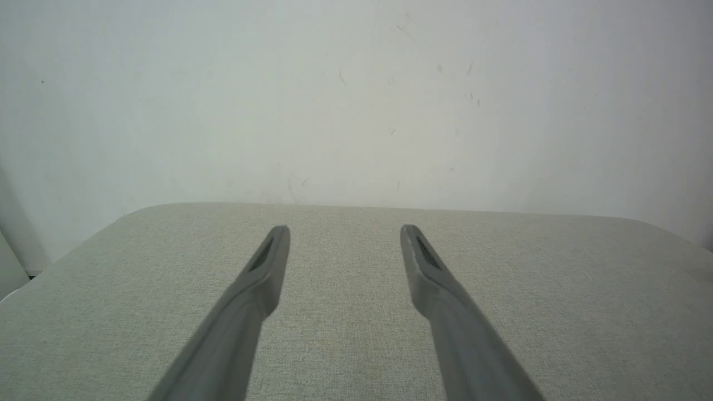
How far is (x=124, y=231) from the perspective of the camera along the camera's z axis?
0.428 metres

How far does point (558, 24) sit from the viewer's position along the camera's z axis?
1.757 feet

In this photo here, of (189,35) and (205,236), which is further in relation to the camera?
(189,35)

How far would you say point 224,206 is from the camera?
1.675 ft

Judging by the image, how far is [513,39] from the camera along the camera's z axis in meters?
0.549

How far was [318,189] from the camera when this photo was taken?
2.279 ft

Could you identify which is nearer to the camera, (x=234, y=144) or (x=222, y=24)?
(x=222, y=24)

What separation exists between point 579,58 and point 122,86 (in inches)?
39.11

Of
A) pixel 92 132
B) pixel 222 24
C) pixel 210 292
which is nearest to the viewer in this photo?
pixel 210 292

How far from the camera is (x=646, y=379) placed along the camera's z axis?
0.225 metres

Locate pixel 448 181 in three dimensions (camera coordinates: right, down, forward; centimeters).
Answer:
(23.3, -7.8, 68.8)

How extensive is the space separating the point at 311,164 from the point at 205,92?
275mm

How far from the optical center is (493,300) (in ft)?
0.967

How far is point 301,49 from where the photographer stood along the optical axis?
1.815 ft

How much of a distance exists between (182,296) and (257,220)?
0.603 feet

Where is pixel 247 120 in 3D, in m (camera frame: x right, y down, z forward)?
(-0.246, -0.210, 0.614)

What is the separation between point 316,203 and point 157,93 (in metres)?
0.430

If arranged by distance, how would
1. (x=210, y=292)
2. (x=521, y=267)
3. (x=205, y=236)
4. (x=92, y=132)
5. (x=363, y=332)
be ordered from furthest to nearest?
(x=92, y=132) → (x=205, y=236) → (x=521, y=267) → (x=210, y=292) → (x=363, y=332)

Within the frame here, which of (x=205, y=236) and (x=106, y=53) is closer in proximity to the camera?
(x=205, y=236)

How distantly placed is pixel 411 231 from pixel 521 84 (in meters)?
0.662

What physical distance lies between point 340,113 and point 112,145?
0.554 m

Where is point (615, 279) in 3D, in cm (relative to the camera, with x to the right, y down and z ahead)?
(33.5, 8.7, 33.8)

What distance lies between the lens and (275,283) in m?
0.085
